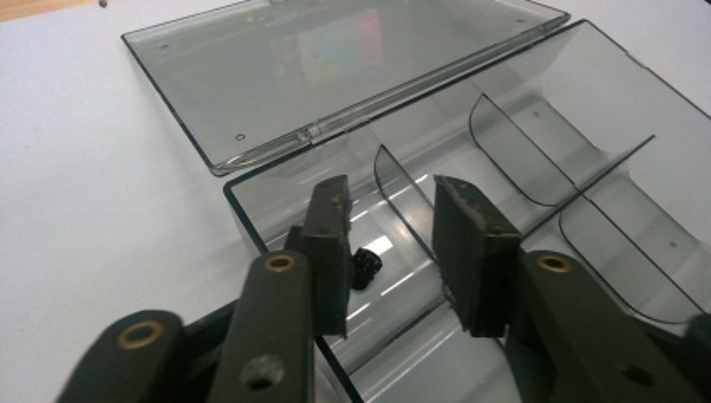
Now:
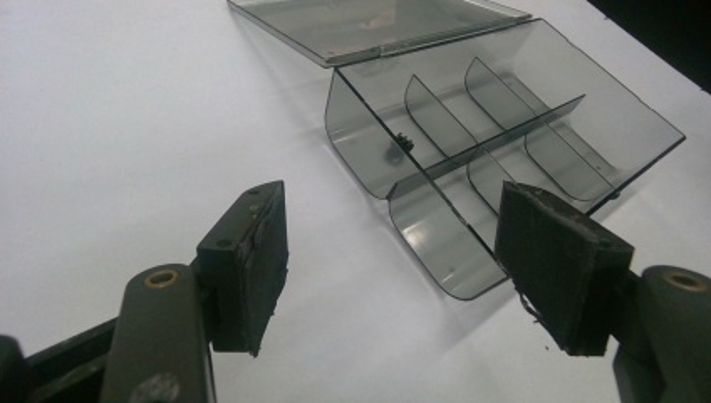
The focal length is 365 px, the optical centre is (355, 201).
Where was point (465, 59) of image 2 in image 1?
[465, 99]
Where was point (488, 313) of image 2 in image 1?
out of view
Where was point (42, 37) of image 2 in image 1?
out of view
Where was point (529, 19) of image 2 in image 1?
[565, 25]
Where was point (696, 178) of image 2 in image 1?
out of view
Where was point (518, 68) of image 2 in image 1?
[549, 87]
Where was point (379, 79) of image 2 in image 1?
[322, 168]
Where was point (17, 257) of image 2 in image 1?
out of view
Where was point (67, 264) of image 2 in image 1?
out of view
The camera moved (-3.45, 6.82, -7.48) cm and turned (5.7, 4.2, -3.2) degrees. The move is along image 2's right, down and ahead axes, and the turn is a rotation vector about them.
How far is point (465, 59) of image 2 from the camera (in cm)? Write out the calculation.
Same point in image 1: (465, 99)
Lens distortion: small
With the camera's turn undone = (465, 99) rotated by (-5.7, -4.2, 3.2) degrees = (439, 144)
Shift in y = 144 - 59 = 85 px
Pixels from centre = 144 - 201 = -57 px
Depth = (focal length * move down - pixels from centre * move ahead) / shift = (365 * 6.82 - (-57) * (-7.48)) / 85 = (2489.3 - 426.36) / 85 = 2062.94 / 85 = 24.3 cm
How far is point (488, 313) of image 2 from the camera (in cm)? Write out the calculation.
Same point in image 1: out of view, so can't triangulate
Estimated depth ≈ 17.5 cm
